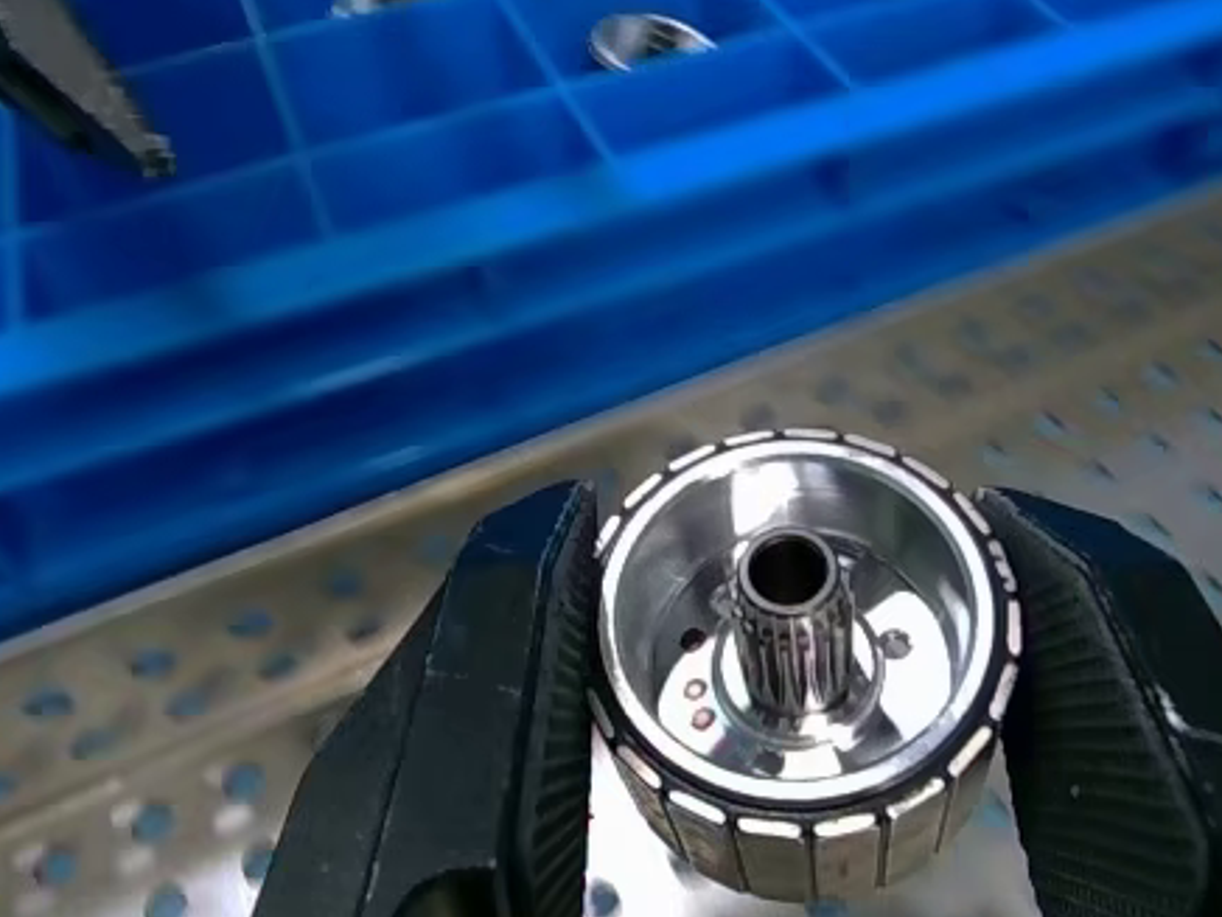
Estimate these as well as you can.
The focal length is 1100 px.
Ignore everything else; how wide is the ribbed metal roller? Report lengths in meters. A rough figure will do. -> About 0.03 meters
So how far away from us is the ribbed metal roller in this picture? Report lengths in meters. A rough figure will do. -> About 0.08 meters
